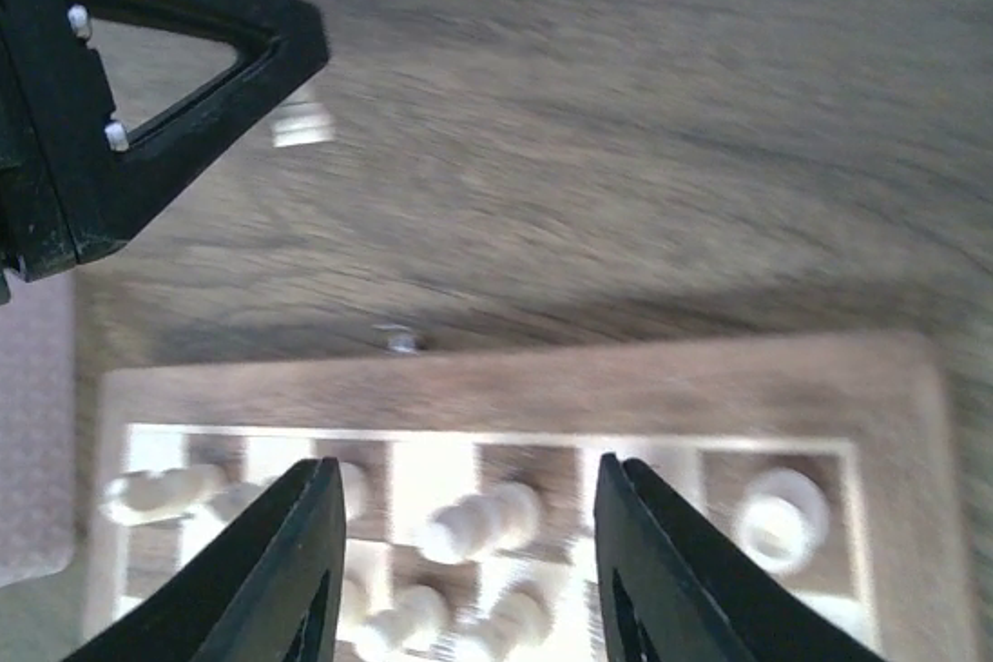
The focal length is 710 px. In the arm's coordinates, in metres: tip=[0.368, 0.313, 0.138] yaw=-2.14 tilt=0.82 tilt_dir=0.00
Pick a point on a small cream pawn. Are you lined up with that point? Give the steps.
Small cream pawn: pixel (140, 497)
Going straight down, the gripper lands at: (660, 459)
Offset right in the picture ~ -0.154 m
Offset up in the picture ~ -0.017 m
Picture right, in the arm's axes = (cos(yaw), sin(yaw)) = (cos(-2.14), sin(-2.14)) = (-0.539, -0.842)
Picture up, in the arm's axes = (-sin(yaw), cos(yaw)) = (0.842, -0.539)
Move = offset right * picture right + offset up * picture up = -0.154 * (-0.539, -0.842) + (-0.017) * (0.842, -0.539) = (0.069, 0.139) m
Target = tip + move = (0.368, 0.313) + (0.069, 0.139) = (0.437, 0.452) m
Distance to move = sqrt(0.069**2 + 0.139**2) = 0.155 m
Lined up (within 0.02 m)? 0.155 >= 0.02, so no
